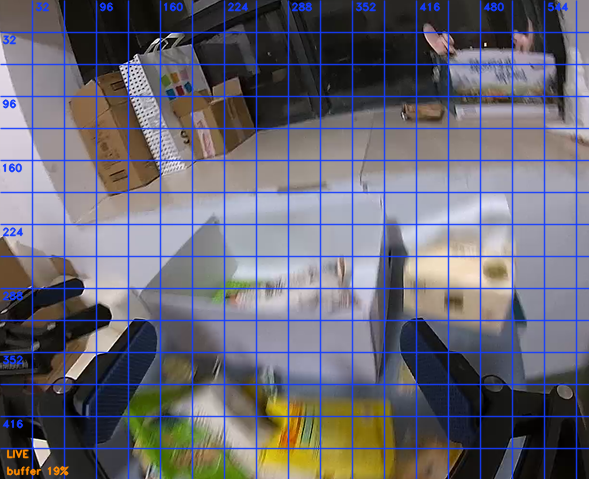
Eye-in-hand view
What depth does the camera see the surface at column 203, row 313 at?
The camera sees the surface at column 203, row 313 at a depth of 298mm.

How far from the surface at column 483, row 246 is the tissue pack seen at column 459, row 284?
The actual distance between the tissue pack seen at column 459, row 284 and the surface at column 483, row 246 is close to 51mm.

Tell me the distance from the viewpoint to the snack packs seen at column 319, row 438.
The snack packs seen at column 319, row 438 sit 208mm from the camera.

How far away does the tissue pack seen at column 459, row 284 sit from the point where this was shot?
The image puts the tissue pack seen at column 459, row 284 at a depth of 278mm.

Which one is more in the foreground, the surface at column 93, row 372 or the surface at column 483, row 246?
Weighing the surface at column 93, row 372 against the surface at column 483, row 246 for camera distance, the nearer is the surface at column 93, row 372.

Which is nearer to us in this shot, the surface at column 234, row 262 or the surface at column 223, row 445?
Of the two, the surface at column 234, row 262 and the surface at column 223, row 445, the one nearest the camera is the surface at column 223, row 445.

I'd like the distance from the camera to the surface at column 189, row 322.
The range from the camera to the surface at column 189, row 322 is 324mm.

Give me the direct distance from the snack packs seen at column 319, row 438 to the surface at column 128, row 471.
The direct distance between the snack packs seen at column 319, row 438 and the surface at column 128, row 471 works out to 248mm.

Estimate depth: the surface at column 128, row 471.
The distance between the lens and the surface at column 128, row 471 is 231mm.

